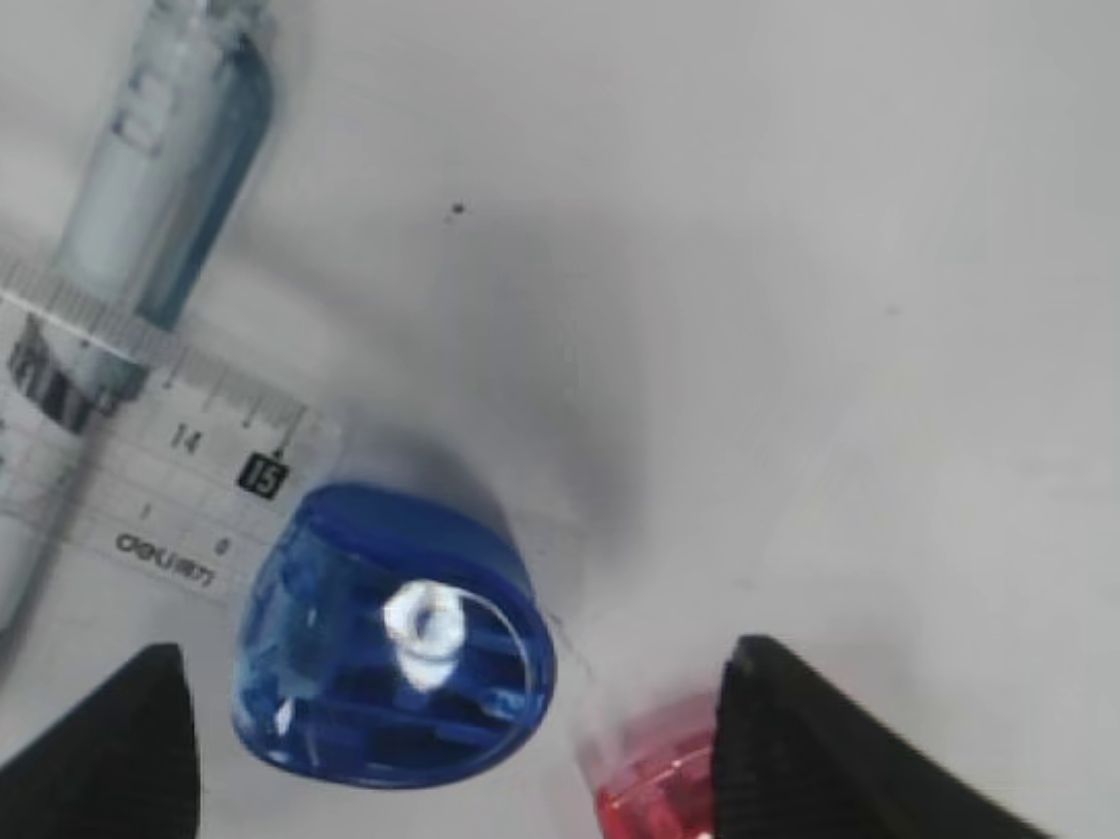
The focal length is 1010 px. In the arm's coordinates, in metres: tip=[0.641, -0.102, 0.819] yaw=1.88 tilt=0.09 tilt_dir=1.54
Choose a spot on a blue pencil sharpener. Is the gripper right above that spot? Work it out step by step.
Blue pencil sharpener: at (397, 656)
Spot straight below the gripper: (445, 627)
Gap right in the picture: about -0.007 m
Gap up in the picture: about -0.004 m
Picture right, in the arm's axes = (cos(yaw), sin(yaw)) = (cos(1.88), sin(1.88)) = (-0.304, 0.953)
Picture up, in the arm's axes = (-sin(yaw), cos(yaw)) = (-0.953, -0.304)
Move = gap right * picture right + gap up * picture up = -0.007 * (-0.304, 0.953) + (-0.004) * (-0.953, -0.304) = (0.006, -0.005) m
Goal = tip + move = (0.641, -0.102) + (0.006, -0.005) = (0.647, -0.107) m
Length of the move = sqrt(0.006^2 + (-0.005)^2) = 0.008 m
Lined up (within 0.02 m)? 0.008 < 0.02, so yes
